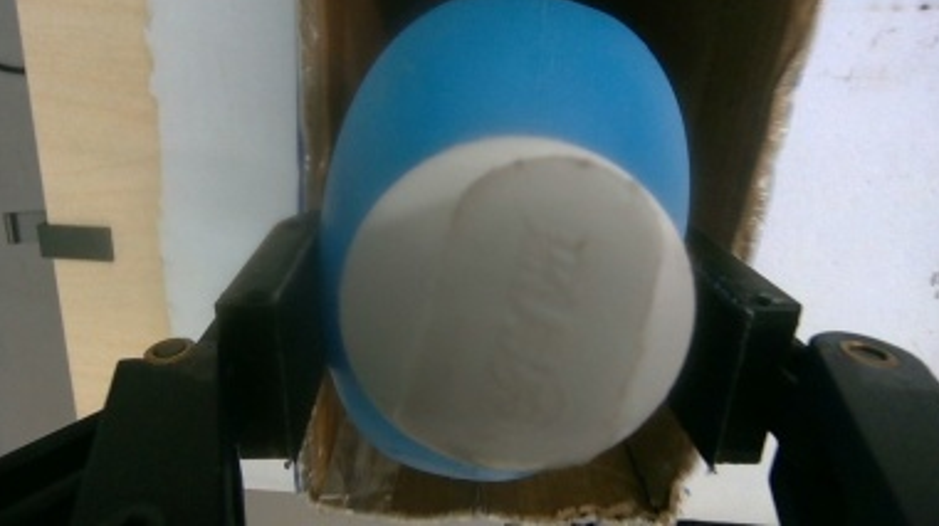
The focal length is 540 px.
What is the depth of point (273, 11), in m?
0.265
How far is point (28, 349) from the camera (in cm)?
105.9
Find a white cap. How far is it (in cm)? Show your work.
Pixel: (517, 287)
Edges: (396, 183), (639, 426)
Size in pixels = √((639 - 396)² + (426 - 183)²) = 344 px
Physical size ≈ 4.5 cm
Depth = focal length × physical size / size in pixels = 540 × 4.5 / 344 = 7.1 cm
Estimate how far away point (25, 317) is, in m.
1.040
